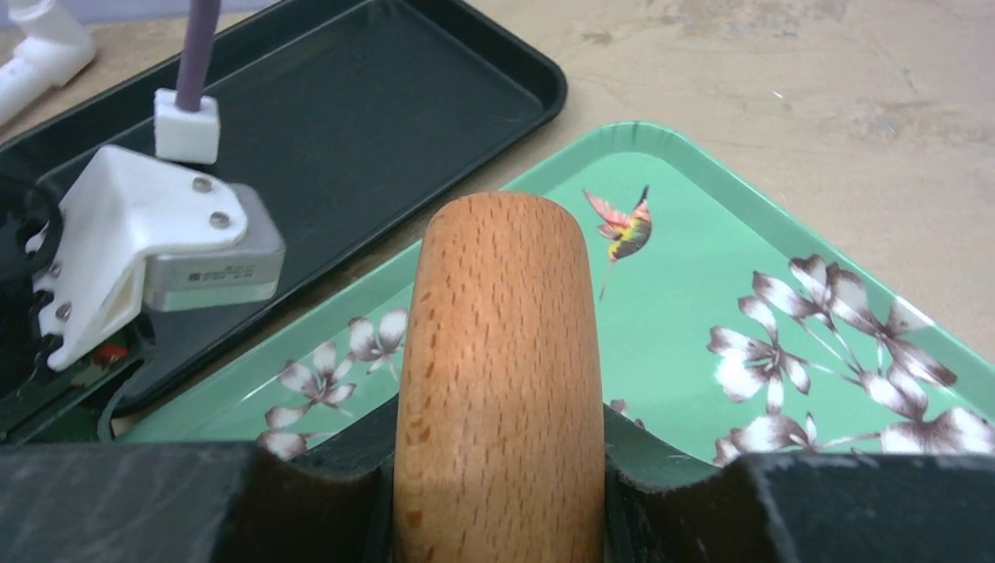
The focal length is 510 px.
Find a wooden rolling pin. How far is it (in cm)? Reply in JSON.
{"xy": [499, 463], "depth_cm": 7.1}
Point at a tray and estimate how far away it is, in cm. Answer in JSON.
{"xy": [733, 384], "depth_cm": 25.1}
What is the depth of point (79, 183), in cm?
16.5
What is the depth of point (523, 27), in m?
0.399
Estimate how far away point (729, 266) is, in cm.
28.2
